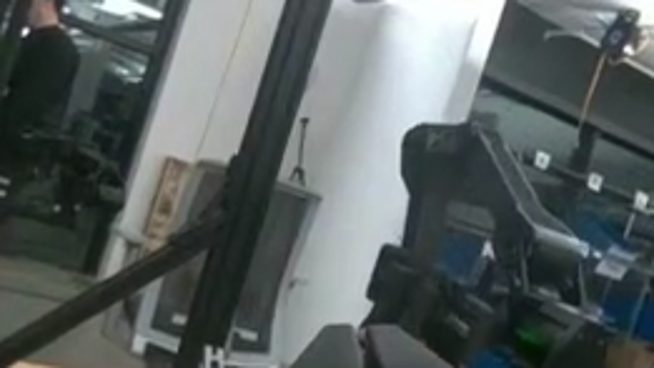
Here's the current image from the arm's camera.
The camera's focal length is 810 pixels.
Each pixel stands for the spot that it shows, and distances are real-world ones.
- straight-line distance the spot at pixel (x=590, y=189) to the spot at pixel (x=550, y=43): 0.93 metres
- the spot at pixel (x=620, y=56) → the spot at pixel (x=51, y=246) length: 3.47 metres
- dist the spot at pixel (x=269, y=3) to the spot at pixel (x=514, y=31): 1.54 metres
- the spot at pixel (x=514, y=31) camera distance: 5.03 metres
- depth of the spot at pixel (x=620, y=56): 4.99 metres
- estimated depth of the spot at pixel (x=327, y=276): 4.10 metres
